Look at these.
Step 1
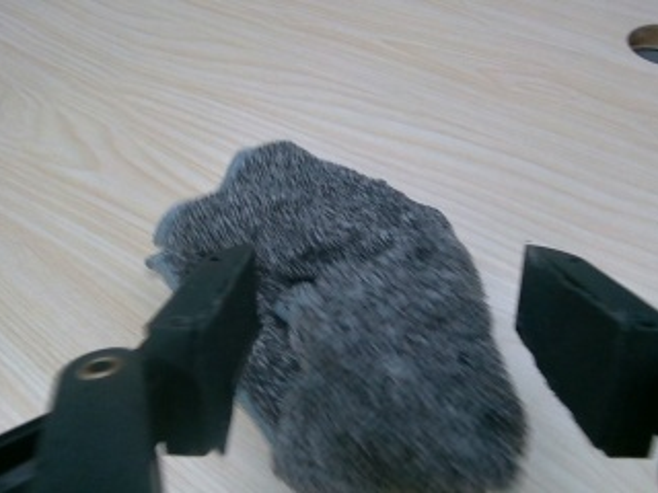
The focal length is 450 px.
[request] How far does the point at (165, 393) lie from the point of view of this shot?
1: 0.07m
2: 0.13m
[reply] 1
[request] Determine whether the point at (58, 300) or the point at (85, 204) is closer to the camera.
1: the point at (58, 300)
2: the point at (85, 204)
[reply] 1
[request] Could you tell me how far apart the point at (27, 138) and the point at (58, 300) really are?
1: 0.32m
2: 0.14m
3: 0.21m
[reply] 2
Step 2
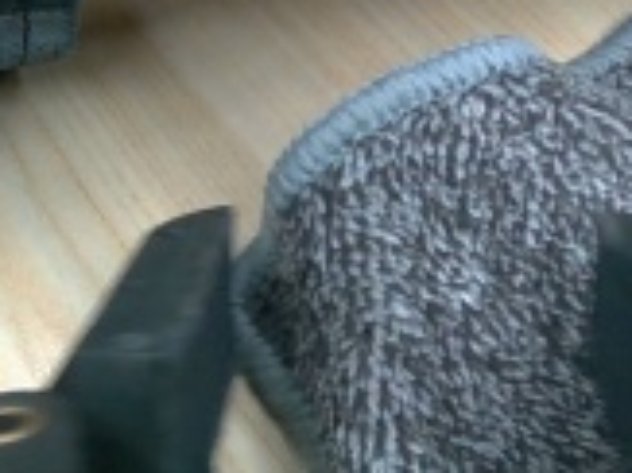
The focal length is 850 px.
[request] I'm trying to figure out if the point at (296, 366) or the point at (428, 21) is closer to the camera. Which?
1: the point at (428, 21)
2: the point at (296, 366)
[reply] 2
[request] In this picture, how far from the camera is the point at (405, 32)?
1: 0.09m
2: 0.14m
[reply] 2
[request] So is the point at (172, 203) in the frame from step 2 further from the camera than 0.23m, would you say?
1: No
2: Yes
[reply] 1
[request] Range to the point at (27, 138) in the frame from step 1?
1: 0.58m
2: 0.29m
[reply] 2
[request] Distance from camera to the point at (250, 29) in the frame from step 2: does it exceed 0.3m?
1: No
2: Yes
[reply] 1
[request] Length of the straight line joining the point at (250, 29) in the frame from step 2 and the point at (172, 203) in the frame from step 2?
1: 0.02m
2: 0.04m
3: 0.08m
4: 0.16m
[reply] 2
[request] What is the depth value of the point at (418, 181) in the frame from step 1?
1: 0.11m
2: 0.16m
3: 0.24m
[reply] 3
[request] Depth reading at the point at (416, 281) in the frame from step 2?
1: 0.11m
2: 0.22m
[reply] 1
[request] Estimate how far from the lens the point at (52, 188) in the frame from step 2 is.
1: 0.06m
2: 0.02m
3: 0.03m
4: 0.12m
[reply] 4
